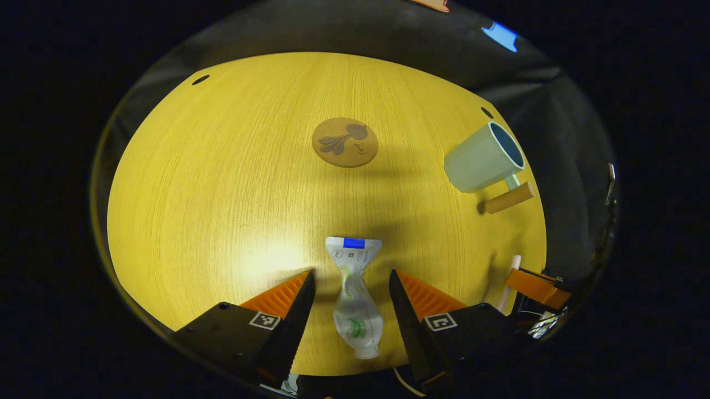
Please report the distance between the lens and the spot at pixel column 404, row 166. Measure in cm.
Maybe 21.5 centimeters.
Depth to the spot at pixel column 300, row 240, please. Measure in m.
Somewhere near 0.161 meters.
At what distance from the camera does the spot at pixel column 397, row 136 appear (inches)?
9.1 inches, roughly.
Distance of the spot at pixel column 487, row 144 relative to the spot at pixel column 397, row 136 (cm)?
Roughly 12.5 centimeters.
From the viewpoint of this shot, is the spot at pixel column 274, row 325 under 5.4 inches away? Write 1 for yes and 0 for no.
1
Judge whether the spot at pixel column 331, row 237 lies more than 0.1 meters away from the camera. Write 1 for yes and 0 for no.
1
